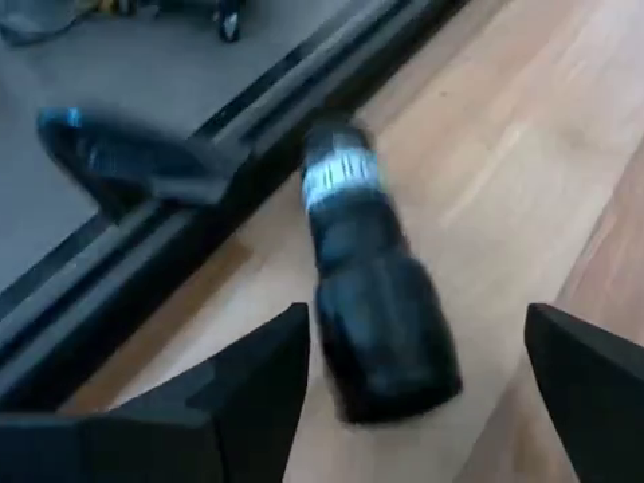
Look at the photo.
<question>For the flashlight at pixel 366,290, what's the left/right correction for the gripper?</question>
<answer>Maybe 1.3 cm left.</answer>
